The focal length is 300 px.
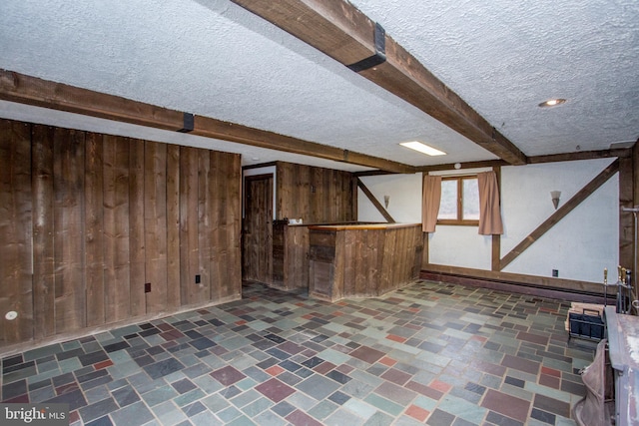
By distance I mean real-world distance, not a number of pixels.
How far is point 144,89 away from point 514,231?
5.99 metres

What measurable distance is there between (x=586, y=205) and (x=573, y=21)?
4666 mm

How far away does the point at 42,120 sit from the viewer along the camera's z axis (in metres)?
3.08

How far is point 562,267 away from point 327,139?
4508 millimetres

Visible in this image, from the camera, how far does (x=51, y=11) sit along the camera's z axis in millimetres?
1397

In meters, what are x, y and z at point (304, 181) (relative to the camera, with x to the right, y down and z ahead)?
(-0.32, -0.67, 6.38)

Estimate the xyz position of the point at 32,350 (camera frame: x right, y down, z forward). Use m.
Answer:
(-2.95, 1.42, 3.13)

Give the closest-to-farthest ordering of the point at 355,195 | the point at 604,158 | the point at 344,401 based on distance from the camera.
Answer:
1. the point at 344,401
2. the point at 604,158
3. the point at 355,195

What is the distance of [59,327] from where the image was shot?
132 inches

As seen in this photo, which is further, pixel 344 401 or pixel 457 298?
pixel 457 298

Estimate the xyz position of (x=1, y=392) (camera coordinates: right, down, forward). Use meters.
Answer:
(-2.52, 1.42, 2.41)

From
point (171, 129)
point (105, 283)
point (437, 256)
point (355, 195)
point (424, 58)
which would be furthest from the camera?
point (355, 195)

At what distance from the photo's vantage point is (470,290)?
5633 millimetres

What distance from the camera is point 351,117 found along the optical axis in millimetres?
3092

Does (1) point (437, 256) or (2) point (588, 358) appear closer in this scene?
(2) point (588, 358)

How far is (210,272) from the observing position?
15.4ft

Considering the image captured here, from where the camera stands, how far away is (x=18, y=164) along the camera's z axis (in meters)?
3.12

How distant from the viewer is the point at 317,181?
673cm

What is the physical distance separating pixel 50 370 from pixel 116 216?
5.60 ft

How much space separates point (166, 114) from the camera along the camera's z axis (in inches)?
110

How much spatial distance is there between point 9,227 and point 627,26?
5.03 meters

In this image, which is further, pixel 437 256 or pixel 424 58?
pixel 437 256

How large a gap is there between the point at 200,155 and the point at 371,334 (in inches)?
136
